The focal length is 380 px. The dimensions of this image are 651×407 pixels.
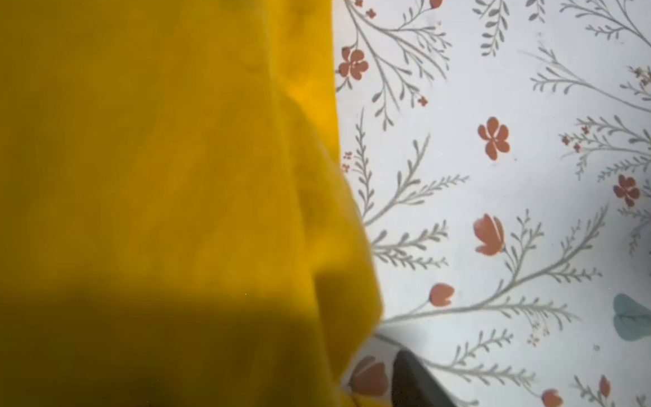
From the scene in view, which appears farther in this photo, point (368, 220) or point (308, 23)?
point (368, 220)

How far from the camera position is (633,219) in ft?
0.653

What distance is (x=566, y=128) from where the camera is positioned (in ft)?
0.621

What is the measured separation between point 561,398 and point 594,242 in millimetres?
64

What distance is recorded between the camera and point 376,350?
0.490 feet

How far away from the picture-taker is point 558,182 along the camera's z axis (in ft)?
0.608

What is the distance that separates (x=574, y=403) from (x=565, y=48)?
0.147m

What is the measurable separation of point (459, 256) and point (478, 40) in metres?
0.090

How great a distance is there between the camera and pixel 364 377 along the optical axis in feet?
0.483

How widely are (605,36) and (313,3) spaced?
0.164 metres

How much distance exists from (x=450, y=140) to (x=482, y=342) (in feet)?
0.249

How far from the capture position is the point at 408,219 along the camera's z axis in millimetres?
157

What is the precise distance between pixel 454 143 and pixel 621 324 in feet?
0.347

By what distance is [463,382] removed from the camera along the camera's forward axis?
16.1 cm

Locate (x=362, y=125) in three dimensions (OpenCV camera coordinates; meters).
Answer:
(0.014, -0.030, 0.152)

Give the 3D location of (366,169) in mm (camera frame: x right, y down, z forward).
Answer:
(15, -13, 152)

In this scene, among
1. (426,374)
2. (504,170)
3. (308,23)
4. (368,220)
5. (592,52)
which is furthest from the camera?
(592,52)

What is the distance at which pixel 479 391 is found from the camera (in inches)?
6.45

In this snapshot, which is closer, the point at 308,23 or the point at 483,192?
the point at 308,23

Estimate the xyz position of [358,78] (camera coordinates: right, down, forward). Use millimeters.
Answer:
(13, -48, 153)

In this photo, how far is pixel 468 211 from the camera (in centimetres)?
16.7

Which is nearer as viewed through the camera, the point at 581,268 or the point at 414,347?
the point at 414,347

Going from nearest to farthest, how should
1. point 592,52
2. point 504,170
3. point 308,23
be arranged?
point 308,23
point 504,170
point 592,52
